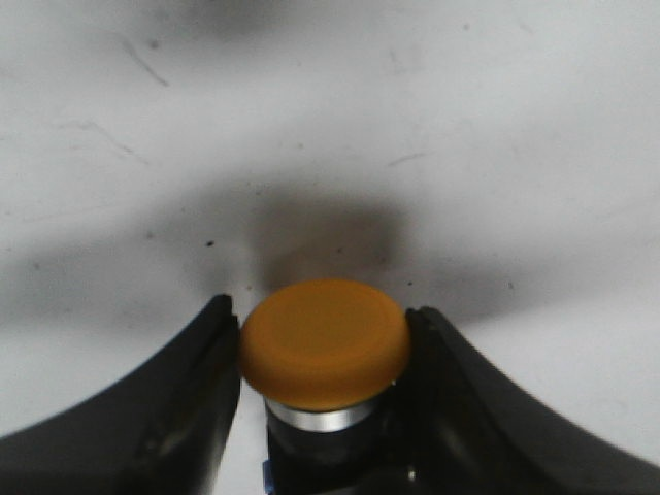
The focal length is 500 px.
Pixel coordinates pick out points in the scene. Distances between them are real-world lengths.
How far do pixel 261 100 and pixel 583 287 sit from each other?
107 mm

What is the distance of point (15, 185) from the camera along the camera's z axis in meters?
0.114

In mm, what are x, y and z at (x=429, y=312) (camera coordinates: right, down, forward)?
(22, 20, 114)

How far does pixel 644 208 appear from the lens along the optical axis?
0.144 metres

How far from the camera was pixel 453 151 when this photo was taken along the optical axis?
128 millimetres

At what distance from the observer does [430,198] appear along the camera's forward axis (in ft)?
0.433

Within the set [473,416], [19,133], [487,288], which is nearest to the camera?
[473,416]

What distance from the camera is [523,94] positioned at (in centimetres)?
12.6

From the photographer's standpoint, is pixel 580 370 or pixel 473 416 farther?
pixel 580 370

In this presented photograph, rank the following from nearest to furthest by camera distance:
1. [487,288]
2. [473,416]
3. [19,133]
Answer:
[473,416], [19,133], [487,288]

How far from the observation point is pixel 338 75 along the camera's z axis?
0.383ft

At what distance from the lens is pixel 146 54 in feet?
0.356

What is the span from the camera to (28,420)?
135 millimetres

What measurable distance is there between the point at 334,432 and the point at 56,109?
91 mm

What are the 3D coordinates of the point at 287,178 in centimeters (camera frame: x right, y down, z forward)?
(-1.1, -1.1, 12.4)

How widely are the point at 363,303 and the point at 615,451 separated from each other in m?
0.057

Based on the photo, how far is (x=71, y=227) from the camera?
119mm

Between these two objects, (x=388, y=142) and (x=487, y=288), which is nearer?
(x=388, y=142)

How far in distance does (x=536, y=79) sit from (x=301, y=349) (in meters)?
0.086

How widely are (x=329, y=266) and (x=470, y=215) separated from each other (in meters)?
0.040

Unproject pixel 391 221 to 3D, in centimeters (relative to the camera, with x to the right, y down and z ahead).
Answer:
(1.6, -0.1, 13.2)

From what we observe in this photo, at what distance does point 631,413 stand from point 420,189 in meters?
0.116

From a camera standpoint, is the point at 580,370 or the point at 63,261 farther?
the point at 580,370
